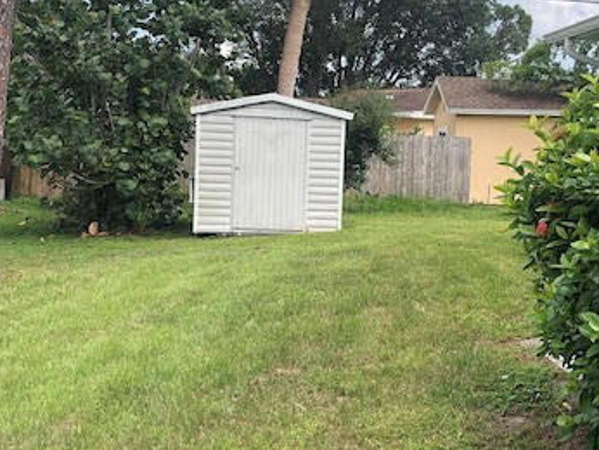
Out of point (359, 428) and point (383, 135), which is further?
point (383, 135)

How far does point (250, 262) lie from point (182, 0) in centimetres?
545

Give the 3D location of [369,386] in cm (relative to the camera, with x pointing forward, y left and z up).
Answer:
(392, -35, -81)

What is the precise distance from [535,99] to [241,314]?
16685mm

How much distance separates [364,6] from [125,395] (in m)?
27.3

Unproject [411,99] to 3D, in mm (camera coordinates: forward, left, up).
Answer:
(27333, -3928, 4411)

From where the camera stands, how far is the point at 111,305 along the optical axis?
5974 millimetres

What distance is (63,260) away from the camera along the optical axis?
8.69 meters

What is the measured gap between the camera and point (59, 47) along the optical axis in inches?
418

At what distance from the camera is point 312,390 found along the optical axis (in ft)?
12.8

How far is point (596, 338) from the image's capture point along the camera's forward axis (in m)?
2.34

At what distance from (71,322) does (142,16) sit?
7.17 meters

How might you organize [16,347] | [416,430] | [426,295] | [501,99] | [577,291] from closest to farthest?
[577,291] → [416,430] → [16,347] → [426,295] → [501,99]

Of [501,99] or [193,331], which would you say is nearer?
[193,331]

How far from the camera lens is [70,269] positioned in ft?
26.3

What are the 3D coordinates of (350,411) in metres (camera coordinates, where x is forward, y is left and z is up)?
(3.60, -0.24, -0.86)

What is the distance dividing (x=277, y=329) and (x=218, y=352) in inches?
22.0

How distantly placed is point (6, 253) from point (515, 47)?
26.8 meters

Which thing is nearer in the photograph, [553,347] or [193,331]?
[553,347]

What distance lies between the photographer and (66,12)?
11277mm

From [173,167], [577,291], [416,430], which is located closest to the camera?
[577,291]

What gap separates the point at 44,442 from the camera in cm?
328

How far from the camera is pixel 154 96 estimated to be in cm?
1142
